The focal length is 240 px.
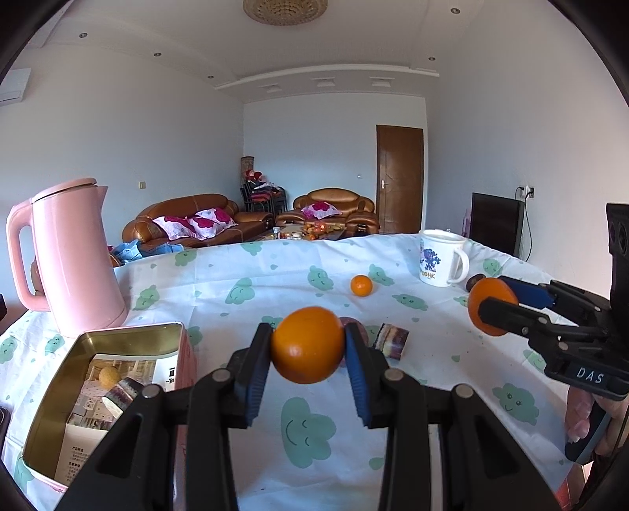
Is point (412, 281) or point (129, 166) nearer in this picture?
point (412, 281)

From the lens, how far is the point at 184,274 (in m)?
0.40

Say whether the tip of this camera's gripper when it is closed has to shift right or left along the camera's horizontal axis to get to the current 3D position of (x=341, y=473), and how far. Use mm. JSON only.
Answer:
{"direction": "right", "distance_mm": 24}

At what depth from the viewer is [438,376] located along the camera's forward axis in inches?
8.12

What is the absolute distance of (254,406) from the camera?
74mm

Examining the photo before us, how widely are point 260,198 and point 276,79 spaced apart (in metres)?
2.16

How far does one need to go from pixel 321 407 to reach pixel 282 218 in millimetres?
3538

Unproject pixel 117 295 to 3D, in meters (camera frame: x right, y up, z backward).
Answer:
(-0.303, -0.041, -0.294)

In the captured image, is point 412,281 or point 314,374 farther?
point 412,281

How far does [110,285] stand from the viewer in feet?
0.91

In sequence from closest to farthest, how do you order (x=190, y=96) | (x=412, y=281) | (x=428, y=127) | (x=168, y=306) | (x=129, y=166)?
(x=168, y=306) → (x=412, y=281) → (x=129, y=166) → (x=190, y=96) → (x=428, y=127)

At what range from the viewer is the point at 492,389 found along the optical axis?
0.560ft

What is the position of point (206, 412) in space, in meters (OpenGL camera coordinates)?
(-0.030, -0.043, -0.058)

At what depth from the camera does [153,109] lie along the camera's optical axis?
6.850ft

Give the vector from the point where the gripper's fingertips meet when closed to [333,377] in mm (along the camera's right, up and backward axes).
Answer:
(25, -73, -90)

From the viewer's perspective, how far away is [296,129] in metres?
4.03

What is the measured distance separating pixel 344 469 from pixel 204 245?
2.35 meters

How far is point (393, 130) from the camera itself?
12.042 feet

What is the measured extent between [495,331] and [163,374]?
0.30 meters

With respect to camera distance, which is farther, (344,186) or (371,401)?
(344,186)

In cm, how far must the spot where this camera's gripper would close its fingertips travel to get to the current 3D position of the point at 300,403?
10.3

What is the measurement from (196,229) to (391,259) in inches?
96.07

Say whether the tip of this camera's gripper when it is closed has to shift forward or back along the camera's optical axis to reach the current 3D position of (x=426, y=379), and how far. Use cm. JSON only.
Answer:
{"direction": "forward", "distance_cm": 7.4}

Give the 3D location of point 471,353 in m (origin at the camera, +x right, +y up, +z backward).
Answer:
(0.198, -0.102, -0.229)

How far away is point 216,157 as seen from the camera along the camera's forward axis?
358.0 cm

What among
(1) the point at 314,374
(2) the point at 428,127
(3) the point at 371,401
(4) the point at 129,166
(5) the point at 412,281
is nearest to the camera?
(3) the point at 371,401

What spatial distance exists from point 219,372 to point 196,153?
3.89 m
